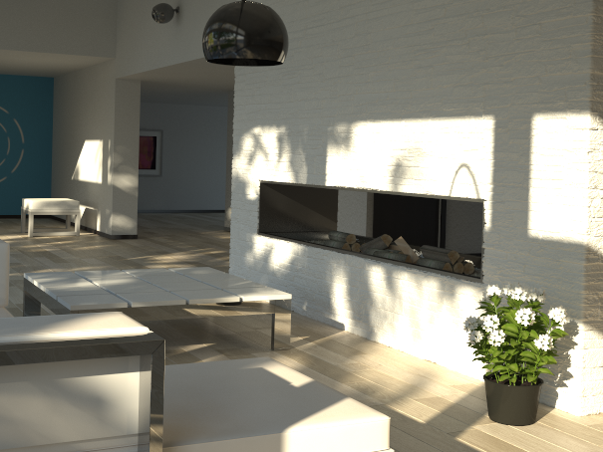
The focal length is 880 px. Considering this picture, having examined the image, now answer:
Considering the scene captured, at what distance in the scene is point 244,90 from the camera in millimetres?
6802

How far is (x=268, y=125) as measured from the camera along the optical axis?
645 centimetres

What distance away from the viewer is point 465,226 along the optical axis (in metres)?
9.77

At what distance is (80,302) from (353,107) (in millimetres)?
2043

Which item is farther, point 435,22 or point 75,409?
point 435,22

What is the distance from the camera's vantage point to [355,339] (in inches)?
206

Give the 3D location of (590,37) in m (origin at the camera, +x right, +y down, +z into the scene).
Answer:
(1.21, -0.79, 3.70)

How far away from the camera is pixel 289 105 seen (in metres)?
6.14

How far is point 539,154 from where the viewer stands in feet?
13.1

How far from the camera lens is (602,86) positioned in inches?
148

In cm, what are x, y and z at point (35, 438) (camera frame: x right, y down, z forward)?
(-59, 47, 198)

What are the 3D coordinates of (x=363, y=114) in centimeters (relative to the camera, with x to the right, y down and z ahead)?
(37, -67, 528)

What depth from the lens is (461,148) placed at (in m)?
4.46

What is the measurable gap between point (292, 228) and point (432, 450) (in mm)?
3575

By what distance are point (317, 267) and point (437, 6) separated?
194cm

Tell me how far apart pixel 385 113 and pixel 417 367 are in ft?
4.78

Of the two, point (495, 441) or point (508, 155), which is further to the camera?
point (508, 155)

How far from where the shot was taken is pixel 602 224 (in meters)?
3.80

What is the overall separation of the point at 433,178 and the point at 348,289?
1086mm

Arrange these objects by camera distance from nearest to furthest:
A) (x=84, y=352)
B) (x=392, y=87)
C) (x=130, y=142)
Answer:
(x=84, y=352)
(x=392, y=87)
(x=130, y=142)

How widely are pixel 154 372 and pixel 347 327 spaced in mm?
3542

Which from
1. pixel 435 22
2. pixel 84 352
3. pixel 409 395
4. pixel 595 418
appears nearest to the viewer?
pixel 84 352

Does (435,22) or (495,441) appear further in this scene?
(435,22)
